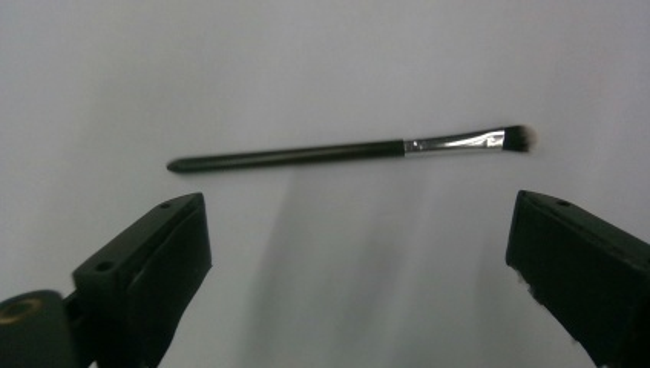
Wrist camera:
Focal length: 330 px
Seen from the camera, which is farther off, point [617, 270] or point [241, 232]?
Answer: point [241, 232]
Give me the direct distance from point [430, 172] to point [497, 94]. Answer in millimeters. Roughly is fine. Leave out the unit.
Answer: 45
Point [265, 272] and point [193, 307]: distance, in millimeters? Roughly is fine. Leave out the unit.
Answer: 35
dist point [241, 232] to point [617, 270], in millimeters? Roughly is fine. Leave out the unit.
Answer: 125
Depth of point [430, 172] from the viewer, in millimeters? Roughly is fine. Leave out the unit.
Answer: 143
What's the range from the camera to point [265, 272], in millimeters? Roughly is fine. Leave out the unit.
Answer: 144
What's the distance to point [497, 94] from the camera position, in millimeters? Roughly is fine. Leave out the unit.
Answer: 144
